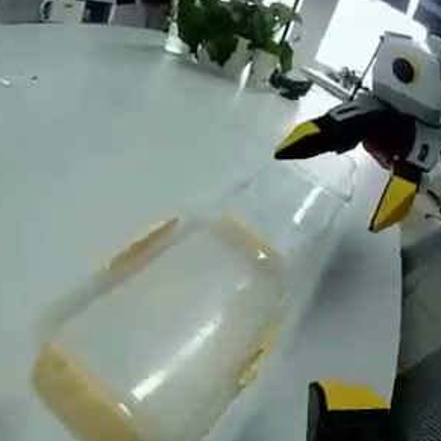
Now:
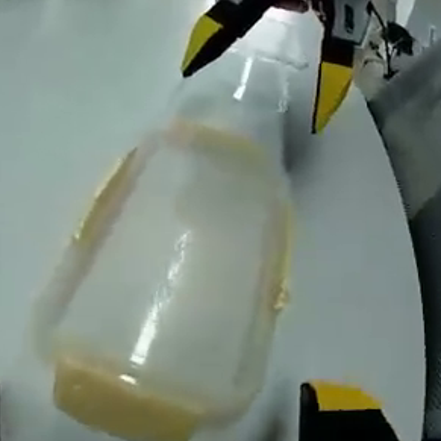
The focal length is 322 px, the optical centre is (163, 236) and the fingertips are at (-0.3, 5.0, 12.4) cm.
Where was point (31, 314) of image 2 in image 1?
[39, 315]
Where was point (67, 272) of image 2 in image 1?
[86, 291]
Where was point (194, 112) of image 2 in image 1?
[243, 214]
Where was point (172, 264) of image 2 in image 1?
[171, 323]
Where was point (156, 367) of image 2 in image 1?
[124, 389]
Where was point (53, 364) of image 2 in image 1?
[41, 348]
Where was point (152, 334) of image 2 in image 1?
[132, 364]
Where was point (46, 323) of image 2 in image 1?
[53, 322]
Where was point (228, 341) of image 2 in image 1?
[190, 395]
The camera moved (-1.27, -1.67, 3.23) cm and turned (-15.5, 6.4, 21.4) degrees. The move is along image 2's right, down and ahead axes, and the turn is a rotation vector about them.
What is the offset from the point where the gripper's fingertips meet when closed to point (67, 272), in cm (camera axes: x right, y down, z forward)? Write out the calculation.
Same point in image 1: (86, 291)
Lens distortion: small
Without the rotation = (86, 291) rotated by (15.5, -6.4, -21.4) degrees = (59, 237)
Disparity in y = 237 - 272 = -35 px
Pixels from centre = 237 - 236 = 1 px
Depth = (focal length · move down - pixels from centre · move ahead) / disparity = (322 · (-1.67) - 1 · 3.23) / (-35) = (-537.74 - 3.23) / (-35) = -540.97 / (-35) = 15.5 cm
Right of the camera ≈ -4.8 cm
Down from the camera ≈ 1.8 cm
From the fingertips = (right, down, depth) - fingertips = (-4.8, 1.8, 15.5) - (-0.3, 5.0, 12.4) = (-4.5, -3.2, 3.1) cm
Between the fingers? no
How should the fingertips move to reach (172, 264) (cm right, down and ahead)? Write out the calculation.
Same point in image 1: (171, 323)
Lens distortion: small
Without the rotation = (171, 323) rotated by (15.5, -6.4, -21.4) degrees = (150, 234)
Disparity in y = 234 - 264 = -30 px
Pixels from centre = 234 - 236 = -2 px
Depth = (focal length · move down - pixels from centre · move ahead) / disparity = (322 · (-1.67) - (-2) · 3.23) / (-30) = (-537.74 - (-6.46)) / (-30) = -531.28 / (-30) = 17.7 cm
Right of the camera = (x - centre x) · depth / focal length = (172 - 163) · 17.7 / 322 = 0.5 cm
Down from the camera = (y - centre y) · depth / focal length = (264 - 236) · 17.7 / 322 = 1.5 cm
From the fingertips = (right, down, depth) - fingertips = (0.5, 1.5, 17.7) - (-0.3, 5.0, 12.4) = (0.8, -3.5, 5.3) cm
Between the fingers? no
